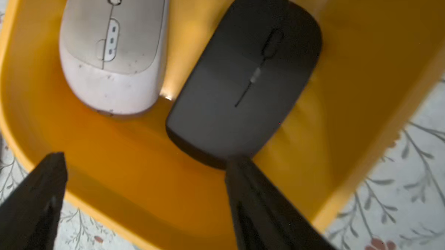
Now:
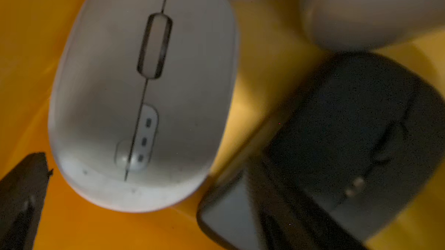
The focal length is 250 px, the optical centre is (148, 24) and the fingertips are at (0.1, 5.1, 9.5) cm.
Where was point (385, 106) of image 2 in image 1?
[268, 19]
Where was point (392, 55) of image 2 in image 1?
out of view
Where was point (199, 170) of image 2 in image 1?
[149, 64]
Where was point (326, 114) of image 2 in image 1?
[230, 29]
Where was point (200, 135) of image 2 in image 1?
[147, 39]
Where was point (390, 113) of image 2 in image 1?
[271, 24]
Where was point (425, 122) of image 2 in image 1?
[295, 28]
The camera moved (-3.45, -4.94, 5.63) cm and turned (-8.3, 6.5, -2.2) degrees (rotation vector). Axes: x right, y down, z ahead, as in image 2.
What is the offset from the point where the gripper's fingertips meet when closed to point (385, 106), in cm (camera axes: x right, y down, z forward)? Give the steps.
Match in image 1: (268, 19)
Lens distortion: small
Corrected for the turn = (268, 19) rotated by (8.3, -6.5, 2.2) degrees = (237, -13)
Disparity in x = 237 − 385 = -148 px
Pixels from centre = 237 − 148 = 89 px
Depth = (focal length × move right − pixels from centre × move ahead) / disparity = (250 × (-3.45) − 89 × 5.63) / (-148) = (-862.5 − 501.07) / (-148) = -1363.57 / (-148) = 9.2 cm
Right of the camera ≈ 8.8 cm
Down from the camera ≈ 2.8 cm
From the fingertips = (right, down, depth) − fingertips = (8.8, 2.8, 9.2) − (0.1, 5.1, 9.5) = (8.7, -2.3, -0.3) cm
Would the fingertips close on that exact spot? no
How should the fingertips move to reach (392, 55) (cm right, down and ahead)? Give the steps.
Match in image 1: out of view, so can't triangulate
Depth ≈ 9.9 cm
Right of the camera ≈ 9.8 cm
Down from the camera ≈ 1.1 cm
From the fingertips = (right, down, depth) − fingertips = (9.8, 1.1, 9.9) − (0.1, 5.1, 9.5) = (9.7, -4.0, 0.4) cm
Would the fingertips close on that exact spot? no
